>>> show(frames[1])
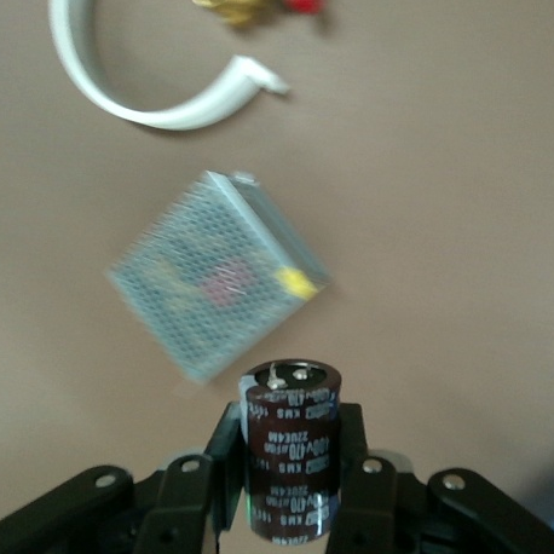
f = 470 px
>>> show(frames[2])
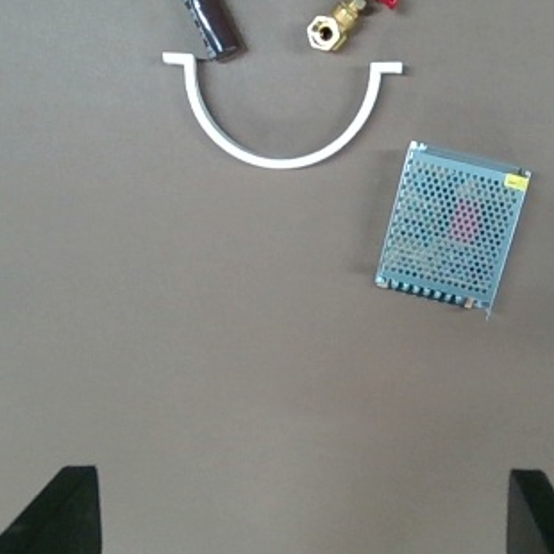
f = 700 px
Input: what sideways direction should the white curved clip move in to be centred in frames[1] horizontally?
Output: right
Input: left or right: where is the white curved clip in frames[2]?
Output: right
